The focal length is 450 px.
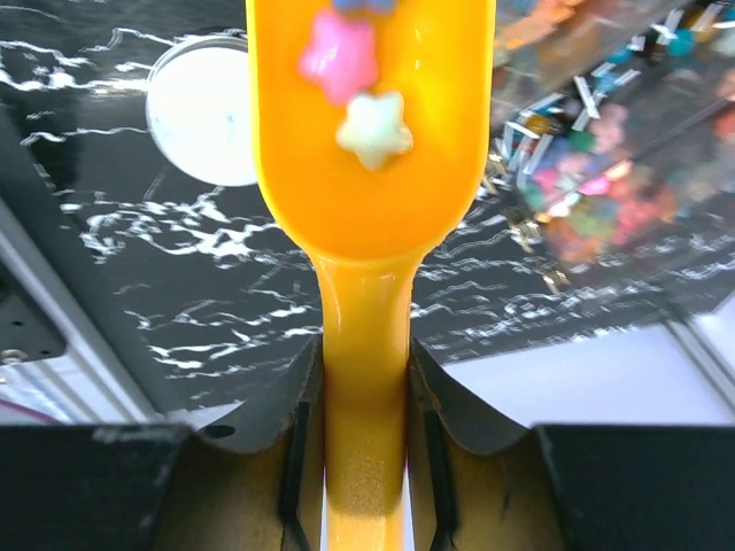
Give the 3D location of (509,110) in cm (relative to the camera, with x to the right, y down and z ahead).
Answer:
(8.4, -10.4, 27.4)

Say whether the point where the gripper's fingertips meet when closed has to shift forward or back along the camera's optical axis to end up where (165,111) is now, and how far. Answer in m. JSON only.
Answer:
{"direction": "forward", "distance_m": 0.090}

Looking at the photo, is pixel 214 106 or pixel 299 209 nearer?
pixel 299 209

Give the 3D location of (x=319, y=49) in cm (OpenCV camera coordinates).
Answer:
(-1.1, -4.8, 9.3)

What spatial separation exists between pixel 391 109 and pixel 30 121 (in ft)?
0.80

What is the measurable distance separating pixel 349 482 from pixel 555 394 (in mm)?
536

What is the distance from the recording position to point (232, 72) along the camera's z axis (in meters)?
0.23

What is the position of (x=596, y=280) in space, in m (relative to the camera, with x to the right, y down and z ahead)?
(0.245, 0.000, 0.487)

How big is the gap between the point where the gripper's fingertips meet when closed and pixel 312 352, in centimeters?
3.3

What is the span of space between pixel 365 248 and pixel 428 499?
0.169ft

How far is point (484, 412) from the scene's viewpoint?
0.08 metres

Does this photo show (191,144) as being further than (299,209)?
Yes

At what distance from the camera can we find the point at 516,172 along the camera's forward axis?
310 millimetres

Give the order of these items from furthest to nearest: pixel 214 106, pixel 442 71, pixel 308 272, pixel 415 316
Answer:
pixel 415 316
pixel 308 272
pixel 214 106
pixel 442 71

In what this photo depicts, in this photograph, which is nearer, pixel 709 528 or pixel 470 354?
pixel 709 528

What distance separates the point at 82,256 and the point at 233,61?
0.19 metres

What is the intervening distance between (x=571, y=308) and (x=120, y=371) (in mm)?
483

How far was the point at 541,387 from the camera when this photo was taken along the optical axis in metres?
0.59

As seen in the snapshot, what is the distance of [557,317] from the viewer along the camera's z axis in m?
0.53

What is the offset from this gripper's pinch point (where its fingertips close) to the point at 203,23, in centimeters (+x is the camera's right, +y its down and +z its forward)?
(-8.3, -14.8, 7.4)

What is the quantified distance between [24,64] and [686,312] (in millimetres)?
722

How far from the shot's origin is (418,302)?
443 mm

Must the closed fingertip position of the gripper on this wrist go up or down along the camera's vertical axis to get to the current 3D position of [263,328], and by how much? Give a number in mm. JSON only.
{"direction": "down", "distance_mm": 26}

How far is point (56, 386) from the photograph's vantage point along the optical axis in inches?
16.29

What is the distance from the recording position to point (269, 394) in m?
0.09

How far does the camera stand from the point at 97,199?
0.927 ft

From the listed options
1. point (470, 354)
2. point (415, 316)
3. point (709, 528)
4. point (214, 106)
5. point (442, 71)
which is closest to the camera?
point (709, 528)
